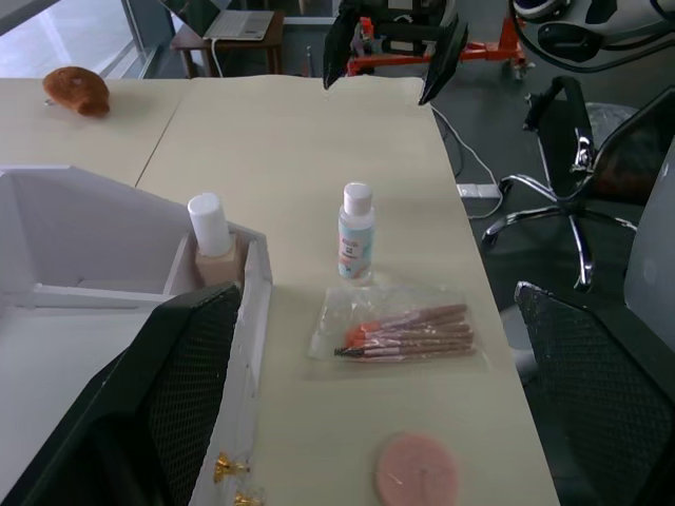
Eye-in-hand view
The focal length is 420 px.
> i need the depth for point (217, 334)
Approx. 8.7 cm
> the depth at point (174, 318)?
Approx. 7.3 cm
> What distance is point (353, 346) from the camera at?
Approx. 34.2 cm
